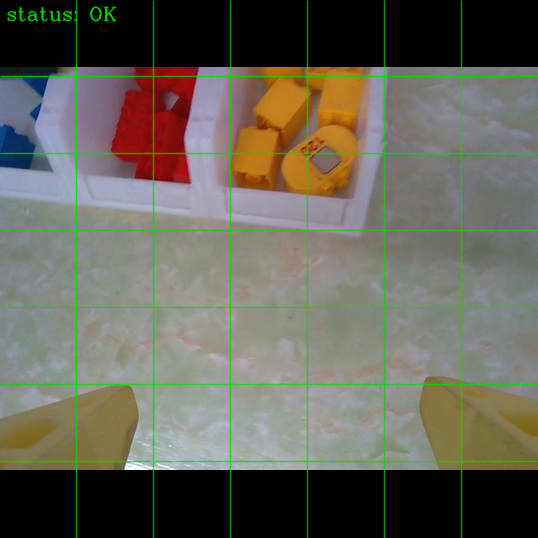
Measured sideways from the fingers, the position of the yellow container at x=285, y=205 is 9 mm right.
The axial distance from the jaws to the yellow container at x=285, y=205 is 174 mm.
